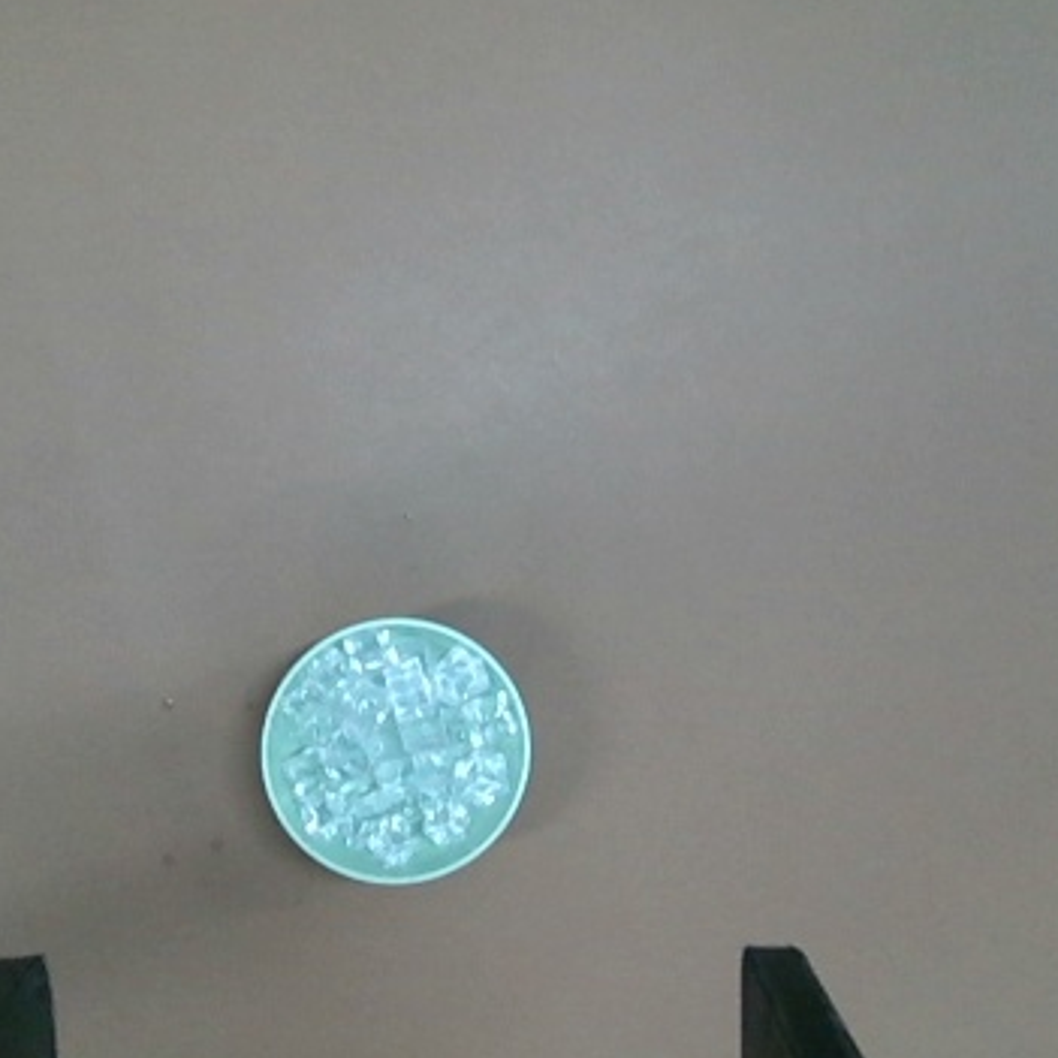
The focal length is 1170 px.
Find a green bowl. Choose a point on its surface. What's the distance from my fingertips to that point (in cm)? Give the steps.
Where the fingertips would meet: pixel (400, 972), depth ≈ 16.4 cm
Green bowl: pixel (399, 724), depth ≈ 59.8 cm
Forward = object depth − fingertip depth = 59.8 − 16.4 = 43.4 cm
Right of the fingertips ≈ -2.9 cm
Down from the fingertips ≈ 3.1 cm
Straight-line distance = √(forward² + right² + down²) = √(43.4² + (-2.9)² + 3.1²) = 43.6 cm
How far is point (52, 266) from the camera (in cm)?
60.8
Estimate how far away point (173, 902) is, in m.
0.632
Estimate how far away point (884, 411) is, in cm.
64.8
